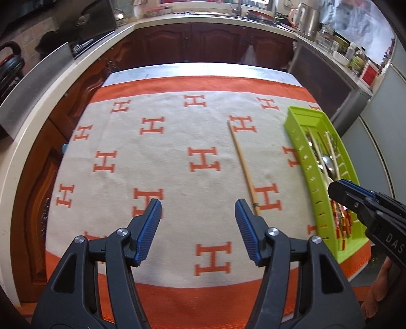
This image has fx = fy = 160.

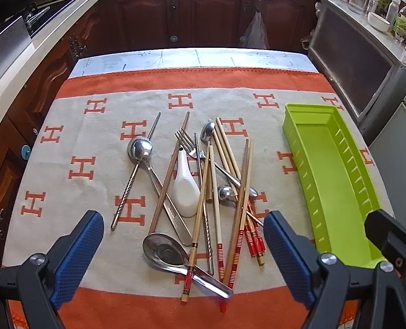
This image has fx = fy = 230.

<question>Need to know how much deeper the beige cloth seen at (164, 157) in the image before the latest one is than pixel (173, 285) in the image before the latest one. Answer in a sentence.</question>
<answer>Depth difference is 0.09 m.</answer>
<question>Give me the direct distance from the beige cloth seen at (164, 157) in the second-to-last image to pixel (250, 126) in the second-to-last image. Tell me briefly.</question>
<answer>0.17 m</answer>
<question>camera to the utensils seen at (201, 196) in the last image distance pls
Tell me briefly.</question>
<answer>Roughly 0.31 m.</answer>
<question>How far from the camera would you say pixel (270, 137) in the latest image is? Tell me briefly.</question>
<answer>0.39 m, roughly.</answer>
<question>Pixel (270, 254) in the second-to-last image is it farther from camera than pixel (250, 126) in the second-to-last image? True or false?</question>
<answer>false</answer>
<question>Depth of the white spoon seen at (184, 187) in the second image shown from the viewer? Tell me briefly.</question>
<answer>Looks like 0.31 m.</answer>
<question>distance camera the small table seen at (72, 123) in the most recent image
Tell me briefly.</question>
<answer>Estimated at 0.39 m.</answer>
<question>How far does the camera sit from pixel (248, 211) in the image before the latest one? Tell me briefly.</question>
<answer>About 0.10 m from the camera.</answer>
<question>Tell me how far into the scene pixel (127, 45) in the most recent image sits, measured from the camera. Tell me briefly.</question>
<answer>Depth: 1.03 m.</answer>
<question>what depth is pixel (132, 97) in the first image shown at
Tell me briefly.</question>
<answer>0.33 m, roughly.</answer>
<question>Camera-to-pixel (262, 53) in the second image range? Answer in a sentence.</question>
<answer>I'd say 0.55 m.</answer>
